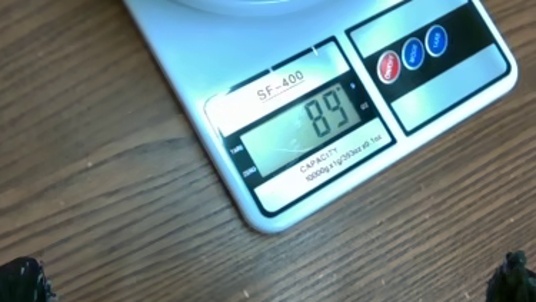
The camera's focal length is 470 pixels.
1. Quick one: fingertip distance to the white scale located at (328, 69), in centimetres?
12.7cm
